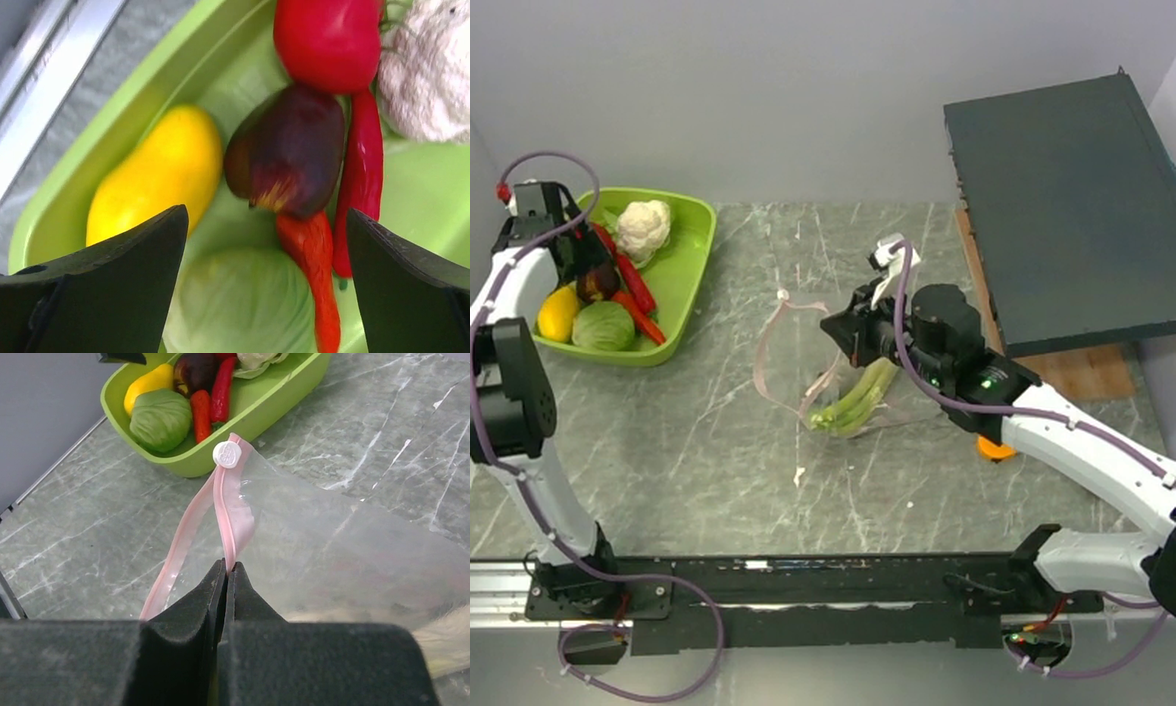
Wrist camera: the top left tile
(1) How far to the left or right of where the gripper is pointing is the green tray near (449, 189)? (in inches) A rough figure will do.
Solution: Right by 6in.
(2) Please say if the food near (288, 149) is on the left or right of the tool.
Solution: Right.
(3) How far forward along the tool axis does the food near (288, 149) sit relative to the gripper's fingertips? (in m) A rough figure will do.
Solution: 0.05m.
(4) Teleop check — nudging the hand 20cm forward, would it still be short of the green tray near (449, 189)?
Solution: No.
